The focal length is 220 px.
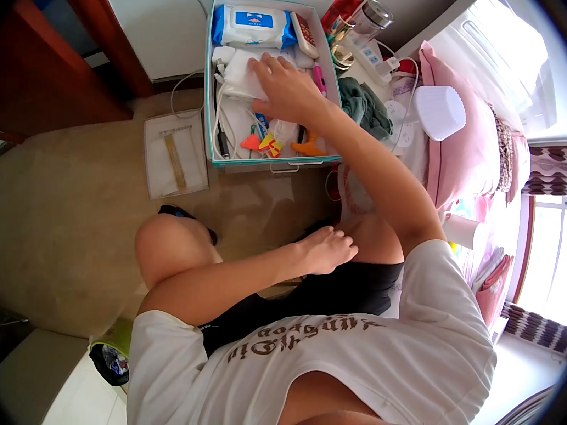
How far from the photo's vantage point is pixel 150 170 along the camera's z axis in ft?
2.380

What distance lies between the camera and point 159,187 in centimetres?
73.6

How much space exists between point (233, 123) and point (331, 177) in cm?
54.1

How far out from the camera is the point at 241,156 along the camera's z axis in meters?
0.372

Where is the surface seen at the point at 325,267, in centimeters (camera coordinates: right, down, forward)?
(7.5, 9.7, 37.5)

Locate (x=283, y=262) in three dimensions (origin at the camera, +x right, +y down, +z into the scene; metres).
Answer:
(0.001, 0.078, 0.338)

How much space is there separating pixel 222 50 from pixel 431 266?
0.509 meters

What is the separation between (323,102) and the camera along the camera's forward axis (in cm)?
28.5

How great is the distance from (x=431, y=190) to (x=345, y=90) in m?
0.338

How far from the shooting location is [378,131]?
40.1cm

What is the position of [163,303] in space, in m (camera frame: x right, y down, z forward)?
(-0.173, 0.134, 0.263)

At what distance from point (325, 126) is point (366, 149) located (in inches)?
2.61

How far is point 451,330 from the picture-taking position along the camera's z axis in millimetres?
173

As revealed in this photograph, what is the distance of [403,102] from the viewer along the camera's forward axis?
48.2cm

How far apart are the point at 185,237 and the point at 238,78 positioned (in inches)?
11.35

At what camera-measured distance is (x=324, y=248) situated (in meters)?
0.376

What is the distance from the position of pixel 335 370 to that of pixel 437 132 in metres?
0.430

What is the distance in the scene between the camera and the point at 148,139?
28.40 inches
